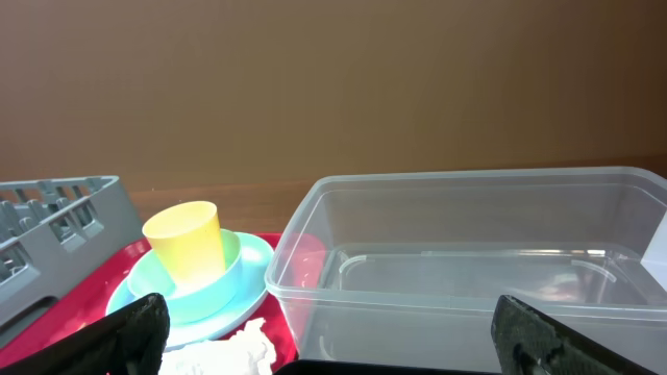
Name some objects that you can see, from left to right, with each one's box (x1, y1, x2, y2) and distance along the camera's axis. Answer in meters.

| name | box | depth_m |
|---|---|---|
| red tray | [0, 233, 297, 371] | 0.398 |
| gray dish rack | [0, 176, 142, 348] | 0.396 |
| light blue plate | [105, 232, 273, 351] | 0.411 |
| light green bowl | [127, 229, 243, 325] | 0.371 |
| yellow cup | [143, 201, 226, 294] | 0.334 |
| clear plastic bin | [266, 168, 667, 373] | 0.374 |

